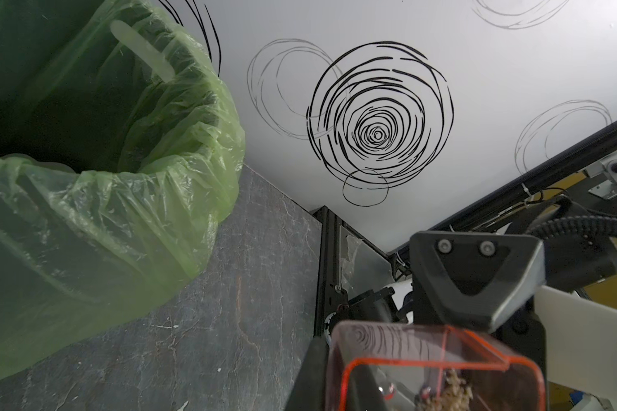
fingertip distance (the green-bagged bin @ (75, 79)) - 322 mm
